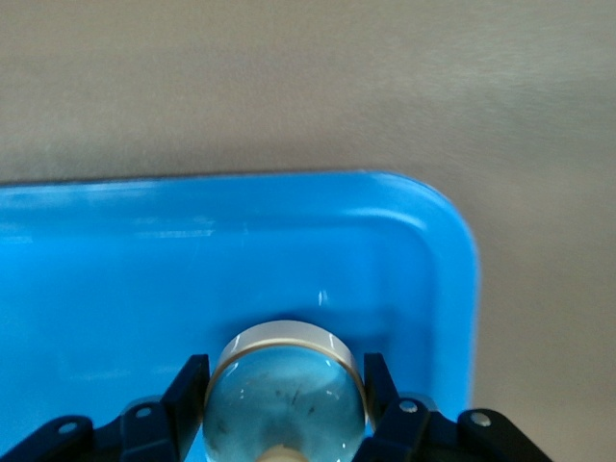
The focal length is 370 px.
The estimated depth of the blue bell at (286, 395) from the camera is 0.118 meters.
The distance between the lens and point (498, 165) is 0.146 meters.
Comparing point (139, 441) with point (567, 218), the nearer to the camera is point (139, 441).
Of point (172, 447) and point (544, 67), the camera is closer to point (172, 447).
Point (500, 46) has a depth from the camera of 0.136 meters.
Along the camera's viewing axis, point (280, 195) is 0.120 meters out.
